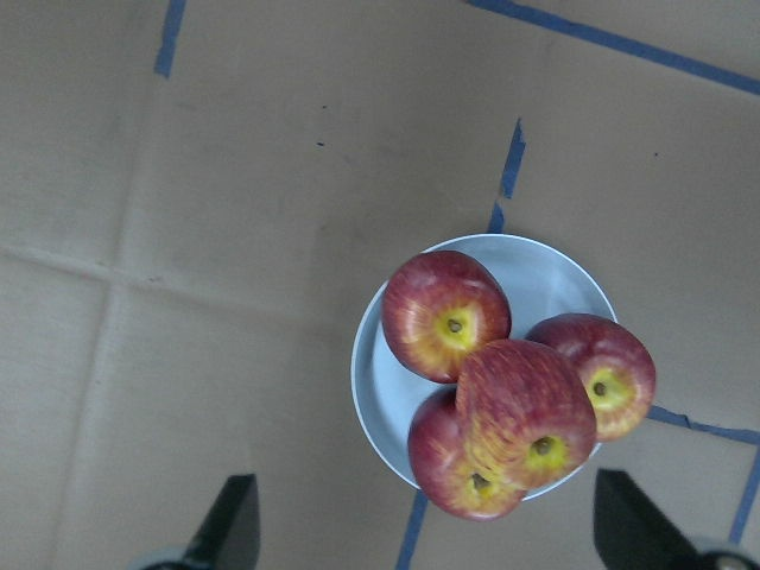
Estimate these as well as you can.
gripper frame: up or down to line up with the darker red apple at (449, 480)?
down
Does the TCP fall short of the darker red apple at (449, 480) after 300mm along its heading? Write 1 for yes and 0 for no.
0
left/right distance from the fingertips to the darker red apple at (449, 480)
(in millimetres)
right by 26
